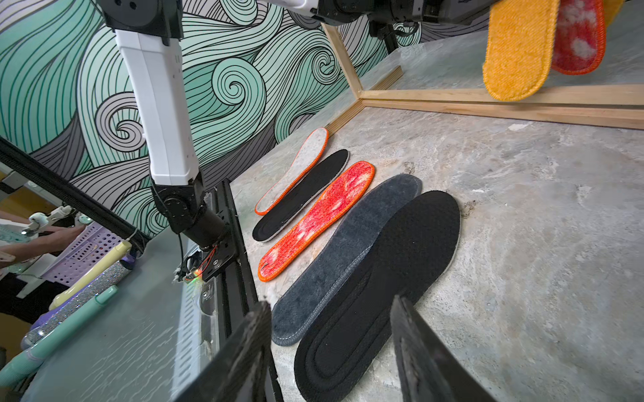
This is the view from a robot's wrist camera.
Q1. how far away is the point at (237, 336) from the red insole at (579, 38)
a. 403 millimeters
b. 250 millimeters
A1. a.

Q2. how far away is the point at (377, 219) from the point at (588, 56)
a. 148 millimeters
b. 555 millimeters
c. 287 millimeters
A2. c.

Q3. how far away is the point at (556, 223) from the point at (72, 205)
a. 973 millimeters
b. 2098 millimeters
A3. a.

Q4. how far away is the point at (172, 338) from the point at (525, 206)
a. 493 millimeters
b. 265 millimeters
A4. a.

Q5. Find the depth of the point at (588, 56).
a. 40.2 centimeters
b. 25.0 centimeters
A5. b.

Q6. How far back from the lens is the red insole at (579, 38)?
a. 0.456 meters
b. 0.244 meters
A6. b.

